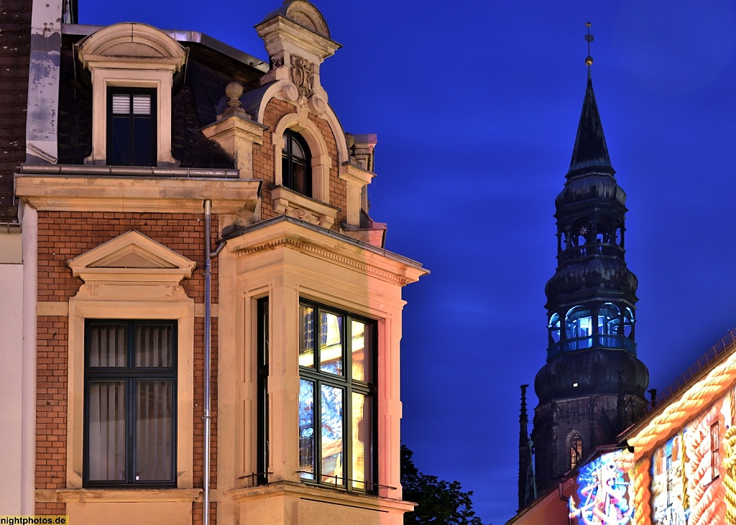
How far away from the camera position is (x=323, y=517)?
20297mm

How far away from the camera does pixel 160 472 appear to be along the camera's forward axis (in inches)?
808

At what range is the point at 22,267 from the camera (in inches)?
822

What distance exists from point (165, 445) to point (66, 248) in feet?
9.95

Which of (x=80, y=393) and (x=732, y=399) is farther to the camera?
(x=732, y=399)

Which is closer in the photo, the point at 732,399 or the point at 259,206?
the point at 259,206

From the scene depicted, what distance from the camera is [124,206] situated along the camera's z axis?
2108 cm

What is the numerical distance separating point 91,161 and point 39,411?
3.60 meters

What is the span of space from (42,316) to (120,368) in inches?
50.3

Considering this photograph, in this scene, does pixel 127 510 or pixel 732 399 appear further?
pixel 732 399

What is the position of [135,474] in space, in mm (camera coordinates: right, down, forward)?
(-3123, 2843, 20484)

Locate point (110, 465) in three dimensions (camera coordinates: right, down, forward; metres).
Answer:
(-3.46, 2.73, 20.50)

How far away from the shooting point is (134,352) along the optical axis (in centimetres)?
2097

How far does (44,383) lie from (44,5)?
6.02 m

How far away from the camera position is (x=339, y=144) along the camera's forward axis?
23359 millimetres

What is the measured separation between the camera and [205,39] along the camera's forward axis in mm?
23406

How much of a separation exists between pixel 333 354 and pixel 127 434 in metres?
3.08

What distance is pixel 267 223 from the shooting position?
2072cm

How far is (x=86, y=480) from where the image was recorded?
20.3 meters

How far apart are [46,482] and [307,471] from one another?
345 centimetres

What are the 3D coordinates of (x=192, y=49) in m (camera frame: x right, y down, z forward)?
(-2.68, -3.26, 23.34)
